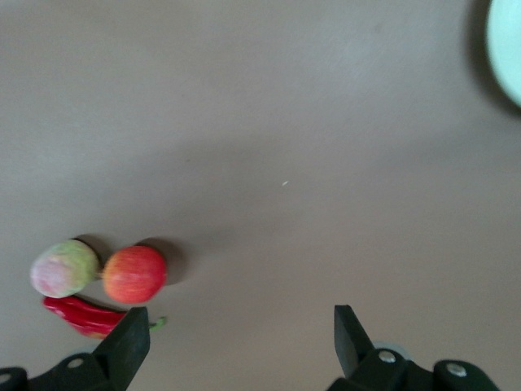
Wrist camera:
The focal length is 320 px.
Should the hand be moved left or right to match up with the pale green plate near column 503, row 24? Answer in JSON.
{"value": "right"}
Which way is the apple near column 134, row 272 from the gripper, left or right? Answer in JSON.
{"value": "left"}
Along the gripper's pointing direction, how far is the fingertip plane from the pale green plate near column 503, row 24? (Unit: centimetres) Answer in JSON.
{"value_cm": 21.0}
Vertically, in the tool's frame, how far is it from the tool tip's line to the pale green plate near column 503, row 24? (Unit: centimetres) Answer in JSON. Count down as positive.
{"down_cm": -22.8}
What's the approach distance from the fingertips to the apple near column 134, row 272? (Unit: centimetres) Answer in JSON.
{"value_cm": 23.2}
